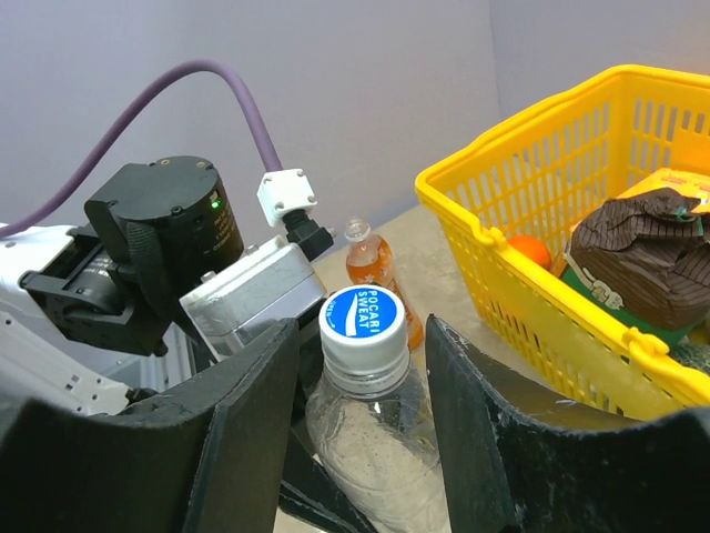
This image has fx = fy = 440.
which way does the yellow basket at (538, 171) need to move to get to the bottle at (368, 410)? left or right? left
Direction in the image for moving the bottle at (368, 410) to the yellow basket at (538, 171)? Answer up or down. up
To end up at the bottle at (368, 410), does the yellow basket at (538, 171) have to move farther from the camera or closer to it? closer
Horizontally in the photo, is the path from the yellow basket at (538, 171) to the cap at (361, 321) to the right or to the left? left
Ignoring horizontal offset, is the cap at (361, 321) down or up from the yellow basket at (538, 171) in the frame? down
